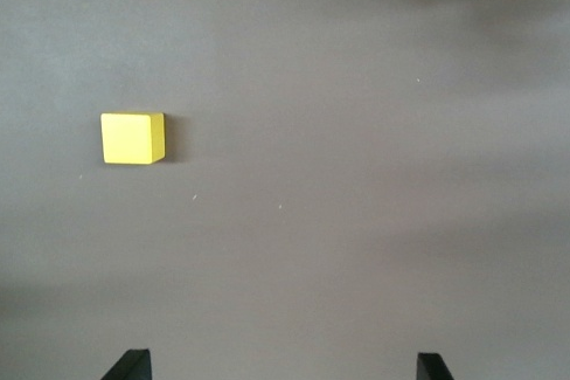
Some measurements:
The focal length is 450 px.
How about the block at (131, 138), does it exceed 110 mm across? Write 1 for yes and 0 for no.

0

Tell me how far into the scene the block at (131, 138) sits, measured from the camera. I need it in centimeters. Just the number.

45.7

